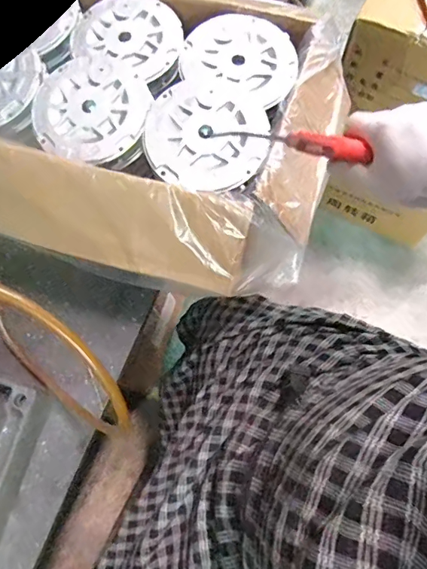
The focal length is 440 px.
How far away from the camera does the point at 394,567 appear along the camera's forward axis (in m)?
0.237

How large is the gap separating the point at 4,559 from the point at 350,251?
1136 mm

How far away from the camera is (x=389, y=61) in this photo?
33.47 inches

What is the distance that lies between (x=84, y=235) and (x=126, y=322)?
17.4 cm

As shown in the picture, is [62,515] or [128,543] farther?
[62,515]

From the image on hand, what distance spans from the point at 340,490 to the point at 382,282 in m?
1.132

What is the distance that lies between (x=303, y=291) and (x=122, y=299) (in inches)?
31.63

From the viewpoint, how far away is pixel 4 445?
1.830 ft

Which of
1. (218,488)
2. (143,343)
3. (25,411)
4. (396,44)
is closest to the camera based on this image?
(218,488)

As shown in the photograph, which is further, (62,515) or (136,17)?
(62,515)

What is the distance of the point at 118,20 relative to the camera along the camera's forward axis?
0.536 m

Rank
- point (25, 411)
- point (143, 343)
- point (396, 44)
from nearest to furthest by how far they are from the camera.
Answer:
point (25, 411), point (396, 44), point (143, 343)

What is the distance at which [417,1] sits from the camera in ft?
2.617

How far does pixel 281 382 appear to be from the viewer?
520mm

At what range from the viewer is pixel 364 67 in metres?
0.892

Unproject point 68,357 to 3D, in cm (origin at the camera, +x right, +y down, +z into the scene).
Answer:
(-20.5, 10.3, 62.3)

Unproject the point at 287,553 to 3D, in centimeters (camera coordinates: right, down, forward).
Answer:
(5.1, 18.7, 30.5)

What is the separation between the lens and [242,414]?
522 mm

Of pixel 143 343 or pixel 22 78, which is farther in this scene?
pixel 143 343

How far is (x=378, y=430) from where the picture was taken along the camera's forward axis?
29.4cm

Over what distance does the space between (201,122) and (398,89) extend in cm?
60.6

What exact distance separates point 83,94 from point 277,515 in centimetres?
47.4

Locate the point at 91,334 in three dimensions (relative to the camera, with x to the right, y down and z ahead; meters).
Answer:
(-0.174, 0.071, 0.627)
